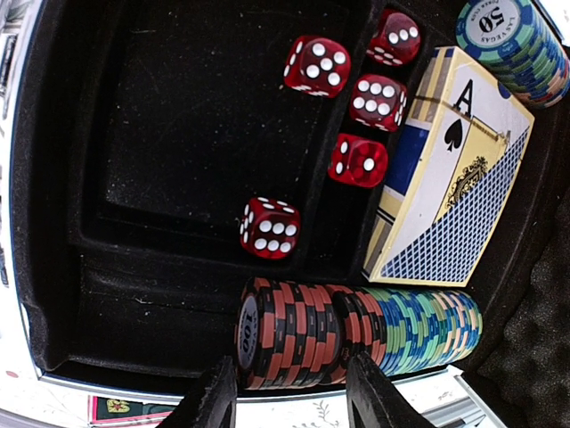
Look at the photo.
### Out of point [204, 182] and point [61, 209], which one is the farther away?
Point [204, 182].

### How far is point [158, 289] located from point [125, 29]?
Approximately 88 millimetres.

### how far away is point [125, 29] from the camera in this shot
Approximately 67 millimetres.

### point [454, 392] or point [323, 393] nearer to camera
Point [323, 393].

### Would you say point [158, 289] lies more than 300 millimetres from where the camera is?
Nope.

